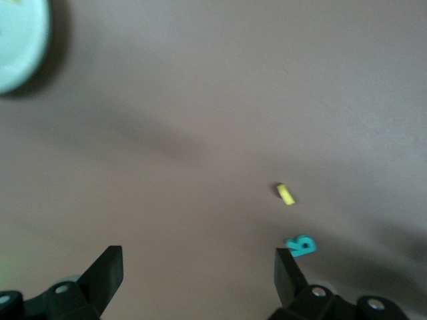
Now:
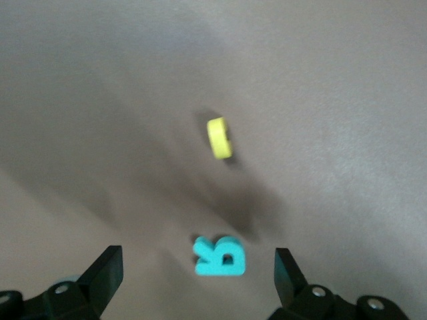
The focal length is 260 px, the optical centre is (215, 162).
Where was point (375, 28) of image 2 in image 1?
[341, 127]
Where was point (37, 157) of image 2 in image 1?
[198, 226]
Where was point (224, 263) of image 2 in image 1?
[304, 247]
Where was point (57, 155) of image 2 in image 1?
[208, 222]
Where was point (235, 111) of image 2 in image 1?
[288, 179]
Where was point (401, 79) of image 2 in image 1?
[360, 143]
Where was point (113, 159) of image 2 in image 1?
[236, 216]
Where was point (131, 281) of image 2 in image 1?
[259, 270]
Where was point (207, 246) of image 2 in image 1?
[292, 242]
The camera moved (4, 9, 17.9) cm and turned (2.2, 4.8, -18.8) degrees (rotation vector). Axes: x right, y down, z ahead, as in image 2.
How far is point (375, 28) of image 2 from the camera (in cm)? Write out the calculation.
Match in image 1: (341, 127)
Lens distortion: small
Corrected for the turn = (341, 127) rotated by (-2.2, -4.8, 18.8) degrees = (318, 175)
Disparity in y = 175 - 28 = 147 px
Pixels from centre = 175 - 162 = 13 px
Depth = (focal length · move down - pixels from centre · move ahead) / disparity = (260 · 9 - 13 · 17.9) / 147 = (2340 - 232.7) / 147 = 2107.3 / 147 = 14.3 cm
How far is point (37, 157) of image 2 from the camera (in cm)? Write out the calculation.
Match in image 1: (198, 226)
Lens distortion: small
Corrected for the turn = (198, 226) rotated by (-2.2, -4.8, 18.8) degrees = (154, 225)
Disparity in x = 154 - 37 = 117 px
Pixels from centre = 154 - 215 = -61 px
Depth = (focal length · move right - pixels from centre · move ahead) / disparity = (260 · 4 - (-61) · 17.9) / 117 = (1040 - (-1091.9)) / 117 = 2131.9 / 117 = 18.2 cm
